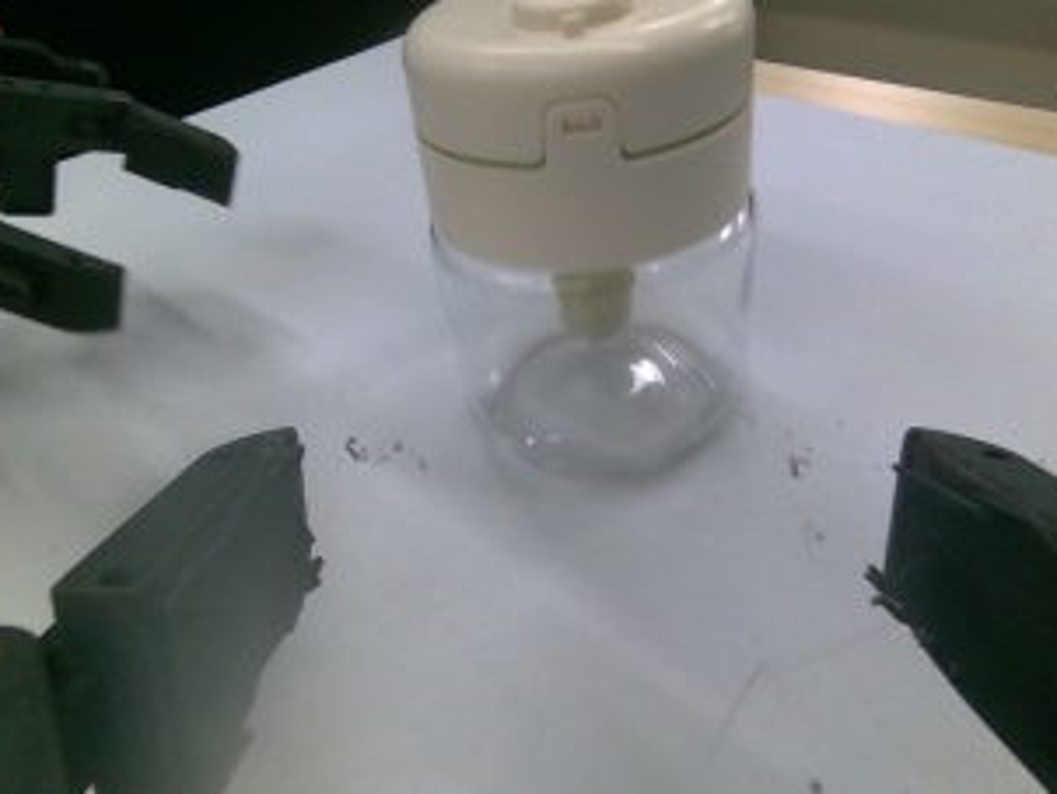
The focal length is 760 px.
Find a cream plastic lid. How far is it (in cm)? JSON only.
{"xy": [579, 96], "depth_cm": 14.4}
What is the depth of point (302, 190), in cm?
38.5
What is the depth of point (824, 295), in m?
0.268
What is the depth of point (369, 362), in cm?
27.1
